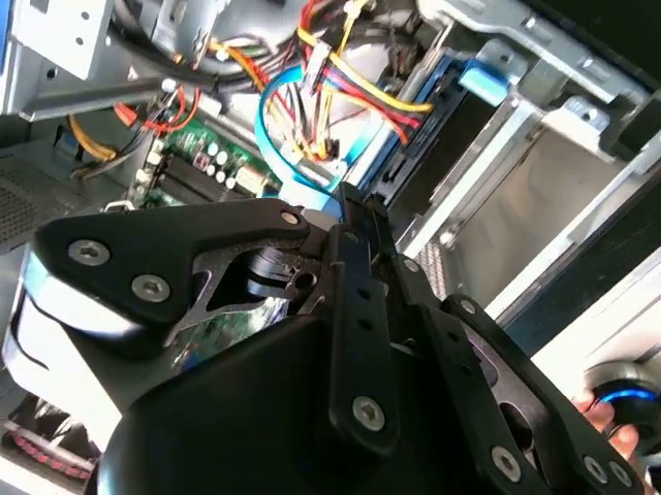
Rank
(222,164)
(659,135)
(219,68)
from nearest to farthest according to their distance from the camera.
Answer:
(659,135)
(219,68)
(222,164)

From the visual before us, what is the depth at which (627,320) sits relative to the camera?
0.343 metres

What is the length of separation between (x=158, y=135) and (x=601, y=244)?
0.976 feet

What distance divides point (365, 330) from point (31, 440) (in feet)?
1.066

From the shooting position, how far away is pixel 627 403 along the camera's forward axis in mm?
337

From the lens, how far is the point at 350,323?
0.083 meters

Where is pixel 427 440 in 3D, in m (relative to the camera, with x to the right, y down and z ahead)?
(0.018, 0.036, 0.074)

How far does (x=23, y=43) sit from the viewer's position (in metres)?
0.168

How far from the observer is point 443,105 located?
0.502ft

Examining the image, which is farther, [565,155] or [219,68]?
[219,68]

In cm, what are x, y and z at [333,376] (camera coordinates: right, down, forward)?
(0.1, 2.2, 6.8)

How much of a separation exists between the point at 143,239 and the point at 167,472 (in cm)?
4.5

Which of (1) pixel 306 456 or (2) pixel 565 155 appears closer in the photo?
(1) pixel 306 456

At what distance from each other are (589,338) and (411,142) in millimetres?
303

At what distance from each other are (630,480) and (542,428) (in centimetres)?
1.7

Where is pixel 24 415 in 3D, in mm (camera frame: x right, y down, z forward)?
(-225, 125, 299)

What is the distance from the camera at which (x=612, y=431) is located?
12.88 inches

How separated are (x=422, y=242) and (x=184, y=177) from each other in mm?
228

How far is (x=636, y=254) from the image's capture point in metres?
0.144

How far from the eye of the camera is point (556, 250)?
0.156m

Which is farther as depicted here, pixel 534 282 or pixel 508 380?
pixel 534 282

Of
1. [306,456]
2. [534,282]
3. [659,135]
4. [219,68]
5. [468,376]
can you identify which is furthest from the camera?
[219,68]

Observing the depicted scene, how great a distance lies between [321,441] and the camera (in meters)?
0.063
